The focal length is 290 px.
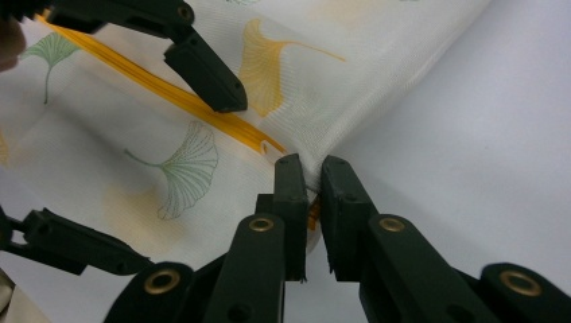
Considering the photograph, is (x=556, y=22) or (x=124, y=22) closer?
(x=124, y=22)

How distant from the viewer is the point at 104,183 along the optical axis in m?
0.17

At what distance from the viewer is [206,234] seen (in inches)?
5.73

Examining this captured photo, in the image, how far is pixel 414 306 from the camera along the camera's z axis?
0.05 metres

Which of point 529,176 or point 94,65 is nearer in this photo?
point 529,176

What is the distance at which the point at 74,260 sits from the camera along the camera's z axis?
4.36 inches

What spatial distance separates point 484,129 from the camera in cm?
15.5

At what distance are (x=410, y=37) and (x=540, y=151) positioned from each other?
90mm

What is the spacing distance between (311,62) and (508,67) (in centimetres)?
11.6

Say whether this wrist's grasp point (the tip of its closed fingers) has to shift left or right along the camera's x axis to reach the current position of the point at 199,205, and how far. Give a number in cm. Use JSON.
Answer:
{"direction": "left", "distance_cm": 5.3}

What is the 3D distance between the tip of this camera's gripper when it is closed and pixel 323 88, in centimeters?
4.0

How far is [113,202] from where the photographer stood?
16.6 cm

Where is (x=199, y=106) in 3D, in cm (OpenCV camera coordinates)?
(-5.0, -3.2, 17.1)

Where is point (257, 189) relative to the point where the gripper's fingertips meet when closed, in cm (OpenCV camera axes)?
(-2.2, 0.7, 3.0)

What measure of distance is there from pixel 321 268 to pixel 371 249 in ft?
0.28

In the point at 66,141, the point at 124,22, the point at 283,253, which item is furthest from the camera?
the point at 66,141

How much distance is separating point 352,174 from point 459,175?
0.307 feet

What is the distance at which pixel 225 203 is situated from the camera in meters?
0.15

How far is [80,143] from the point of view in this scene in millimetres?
181

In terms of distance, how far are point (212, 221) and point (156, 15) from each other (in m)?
0.10

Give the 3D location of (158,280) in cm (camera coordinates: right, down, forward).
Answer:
(-2.4, 2.2, 5.5)

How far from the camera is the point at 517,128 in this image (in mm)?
153

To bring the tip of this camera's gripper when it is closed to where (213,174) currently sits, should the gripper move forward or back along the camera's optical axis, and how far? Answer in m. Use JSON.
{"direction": "forward", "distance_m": 0.045}

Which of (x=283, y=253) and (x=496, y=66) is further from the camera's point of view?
(x=496, y=66)

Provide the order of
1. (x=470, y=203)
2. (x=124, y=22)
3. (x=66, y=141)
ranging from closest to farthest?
(x=124, y=22) < (x=470, y=203) < (x=66, y=141)

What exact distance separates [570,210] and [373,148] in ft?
0.31

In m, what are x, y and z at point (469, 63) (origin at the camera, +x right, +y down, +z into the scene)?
(0.106, -0.056, 0.167)
